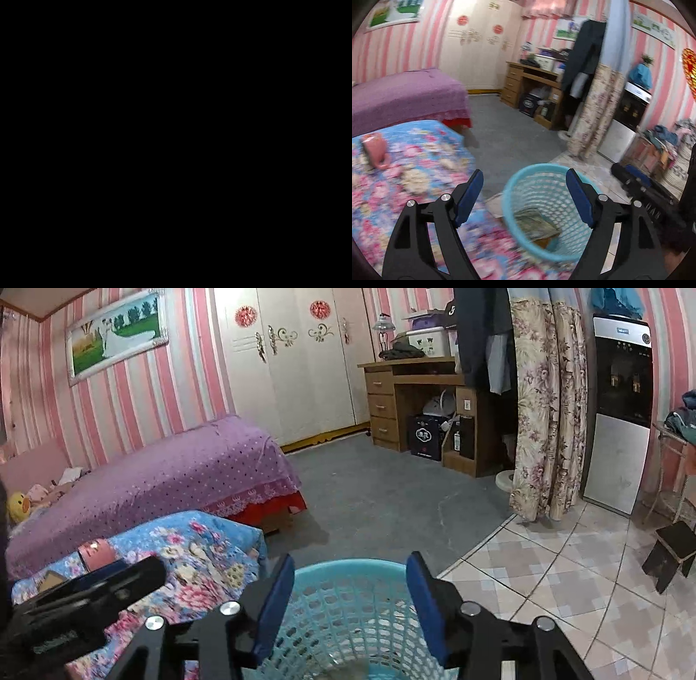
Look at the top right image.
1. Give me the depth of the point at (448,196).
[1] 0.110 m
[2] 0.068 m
2
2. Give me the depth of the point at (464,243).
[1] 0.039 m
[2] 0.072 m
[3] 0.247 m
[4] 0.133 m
4
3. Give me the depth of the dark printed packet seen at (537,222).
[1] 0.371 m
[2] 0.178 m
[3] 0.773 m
1
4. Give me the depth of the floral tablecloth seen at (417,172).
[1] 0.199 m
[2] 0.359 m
1
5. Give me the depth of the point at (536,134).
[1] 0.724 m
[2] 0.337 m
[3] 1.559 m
3
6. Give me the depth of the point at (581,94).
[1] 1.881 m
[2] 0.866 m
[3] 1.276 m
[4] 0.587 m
3
